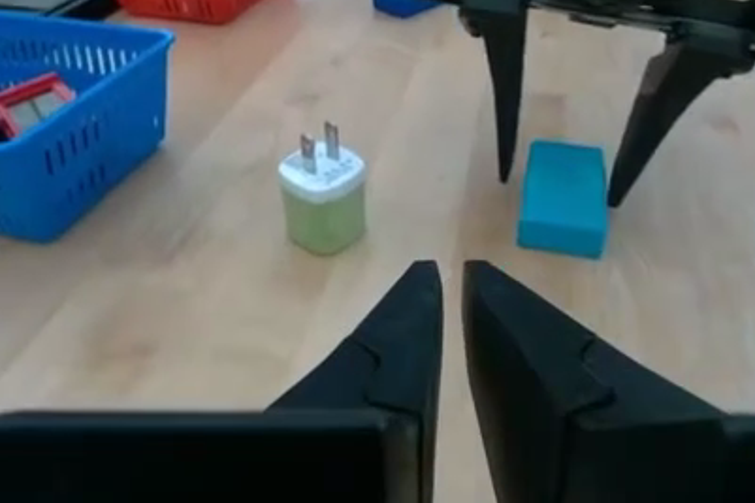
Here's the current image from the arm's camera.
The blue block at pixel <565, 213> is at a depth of 247 millimeters.
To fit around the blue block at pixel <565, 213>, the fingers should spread 34 millimeters.
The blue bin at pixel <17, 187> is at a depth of 230 millimeters.
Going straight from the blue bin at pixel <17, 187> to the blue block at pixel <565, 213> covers 213 millimeters.
